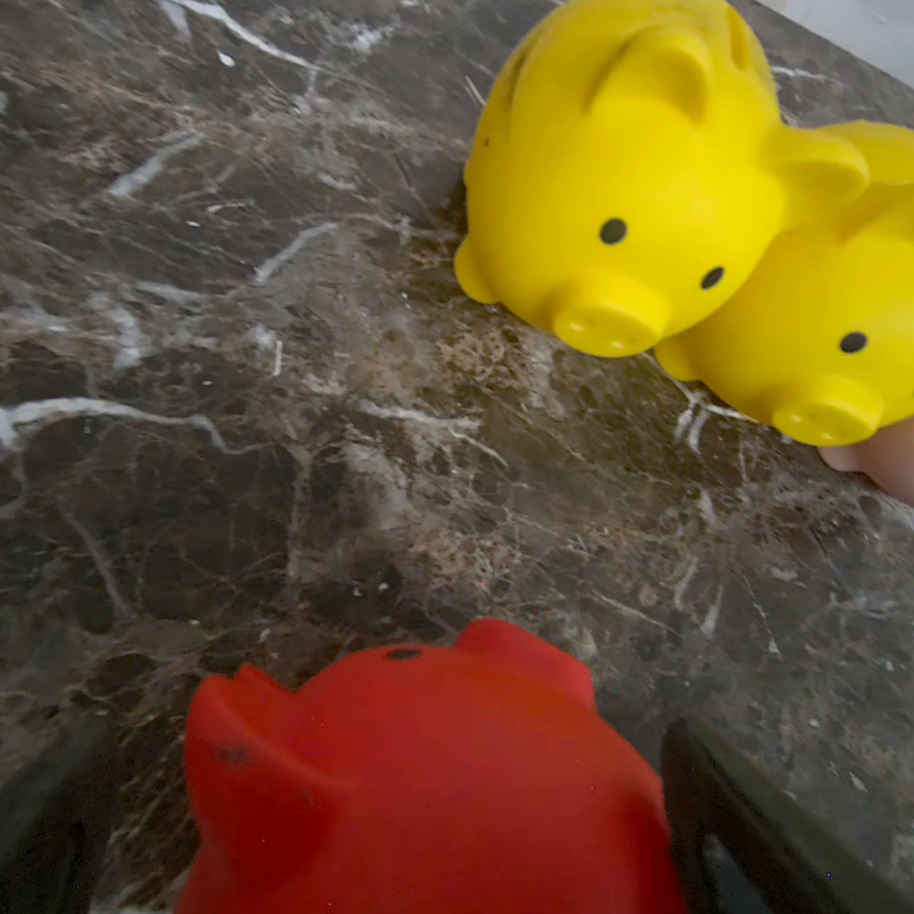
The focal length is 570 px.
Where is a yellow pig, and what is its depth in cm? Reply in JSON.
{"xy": [639, 169], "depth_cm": 16.0}
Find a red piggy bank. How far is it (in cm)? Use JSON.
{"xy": [417, 799], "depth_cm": 8.7}
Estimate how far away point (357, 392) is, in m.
0.205
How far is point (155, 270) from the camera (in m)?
0.191
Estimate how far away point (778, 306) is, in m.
0.201
